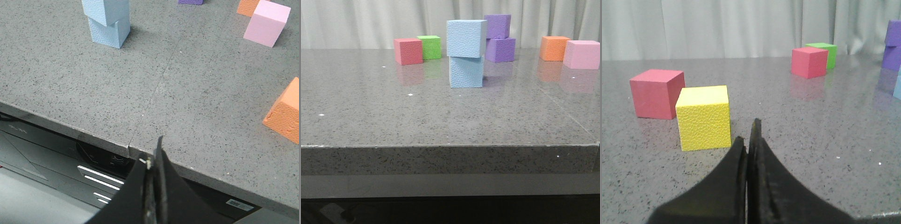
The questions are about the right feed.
[request] Width of the yellow cube @ <703, 117> greater than 8.9 centimetres? (yes/no)
[reply] No
[request] How far off is the green cube @ <831, 57> from the yellow cube @ <703, 117>, in cm?
[reply] 46.0
[request] I'm curious how long the yellow cube @ <703, 117> is. Measure in cm.
[reply] 8.3
